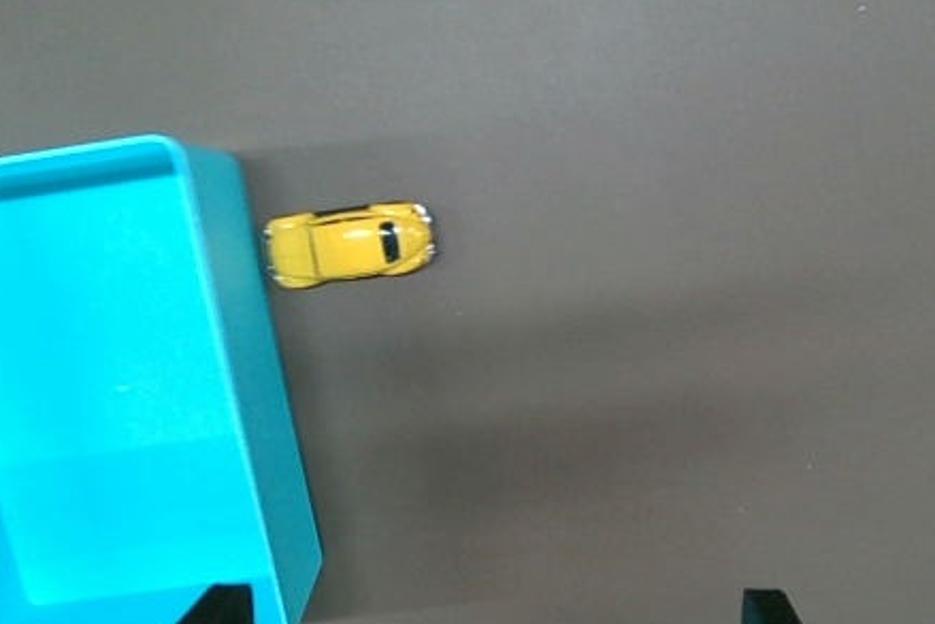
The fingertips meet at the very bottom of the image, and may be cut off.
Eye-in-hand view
Along the approach axis only, how far from the fingertips to the car at (384, 239)? Reply in plain English.
=> 352 mm from the fingertips.
is the gripper right of the car at (384, 239)
Write 1 for yes and 0 for no.
=> 1
